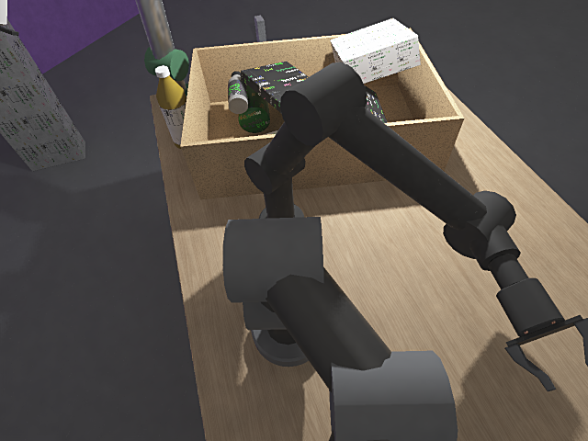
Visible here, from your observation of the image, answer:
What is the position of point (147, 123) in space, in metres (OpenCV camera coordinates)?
(-0.906, -0.599, 2.316)

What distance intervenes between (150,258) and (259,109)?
102.9cm

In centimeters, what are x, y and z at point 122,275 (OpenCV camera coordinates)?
(-76.1, 24.3, 166.4)

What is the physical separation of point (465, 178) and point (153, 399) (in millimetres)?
1260

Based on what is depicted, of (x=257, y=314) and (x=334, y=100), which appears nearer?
(x=334, y=100)

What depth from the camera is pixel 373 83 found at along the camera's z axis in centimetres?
114.9

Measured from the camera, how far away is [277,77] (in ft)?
3.181

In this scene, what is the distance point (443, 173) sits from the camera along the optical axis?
54.6 centimetres

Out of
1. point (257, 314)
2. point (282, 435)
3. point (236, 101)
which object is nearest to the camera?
point (257, 314)

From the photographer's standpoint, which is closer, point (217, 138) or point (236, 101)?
point (236, 101)

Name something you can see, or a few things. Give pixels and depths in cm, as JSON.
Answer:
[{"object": "box", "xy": [378, 50], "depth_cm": 84.1}, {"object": "bottle", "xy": [171, 103], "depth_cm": 91.3}, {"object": "jar", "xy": [254, 113], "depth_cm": 99.3}]

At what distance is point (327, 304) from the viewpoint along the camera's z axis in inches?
15.96

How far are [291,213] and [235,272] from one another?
37.8 centimetres

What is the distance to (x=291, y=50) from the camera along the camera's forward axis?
104.2cm

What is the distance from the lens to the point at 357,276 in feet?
2.517

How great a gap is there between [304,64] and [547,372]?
0.926 meters

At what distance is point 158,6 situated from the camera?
932 millimetres

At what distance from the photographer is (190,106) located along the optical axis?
869 mm
